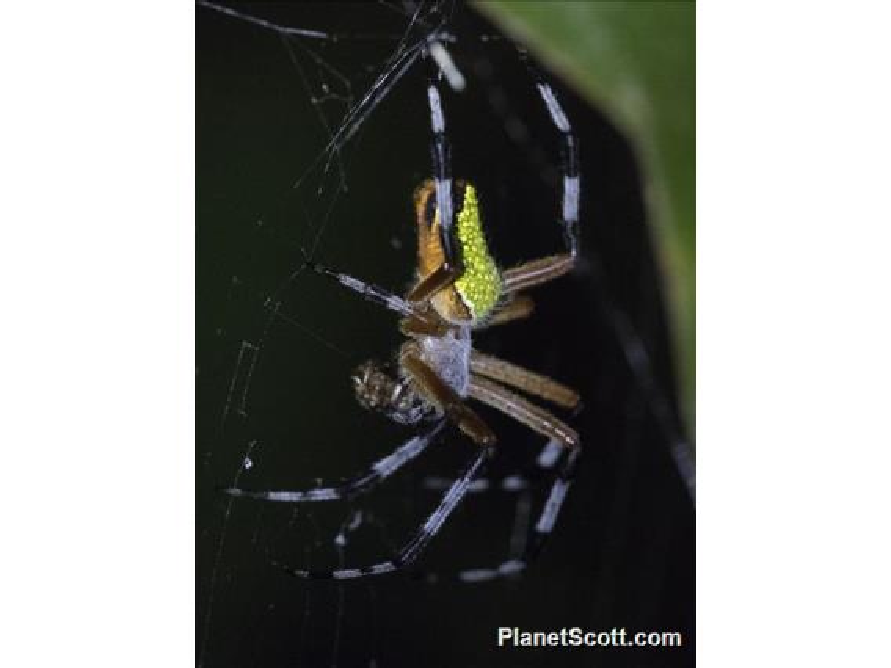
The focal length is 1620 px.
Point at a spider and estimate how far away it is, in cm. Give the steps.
Position in the image: (450, 350)
Opposite edges: (403, 566), (530, 68)
Apparent size = sqrt((530 - 403)^2 + (566 - 68)^2) = 514 px
True size ≈ 4.2 cm
Depth = focal length * true size / apparent size = 1620 * 4.2 / 514 = 13.2 cm
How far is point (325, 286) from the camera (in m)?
0.13
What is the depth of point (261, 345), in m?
0.13
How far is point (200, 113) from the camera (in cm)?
12.8
